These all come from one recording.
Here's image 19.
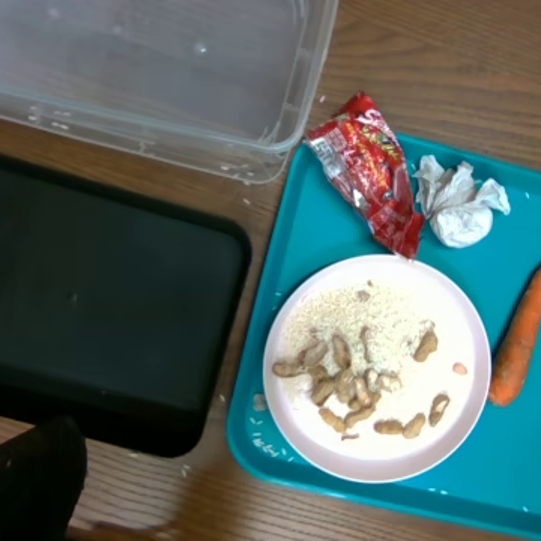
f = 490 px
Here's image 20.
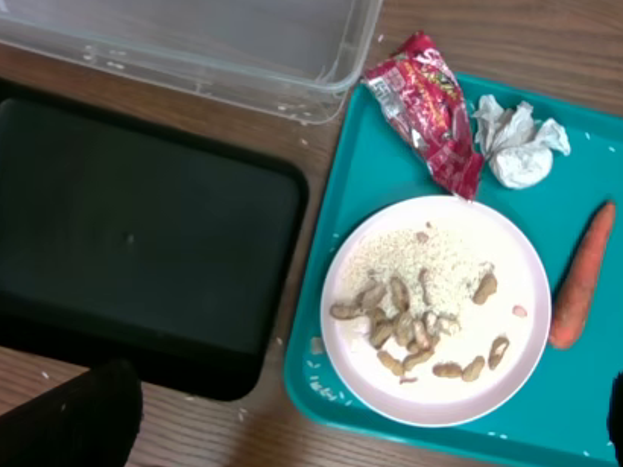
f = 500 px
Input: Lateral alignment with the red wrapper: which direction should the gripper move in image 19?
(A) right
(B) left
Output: A
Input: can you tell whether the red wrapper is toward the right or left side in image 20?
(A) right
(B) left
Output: A
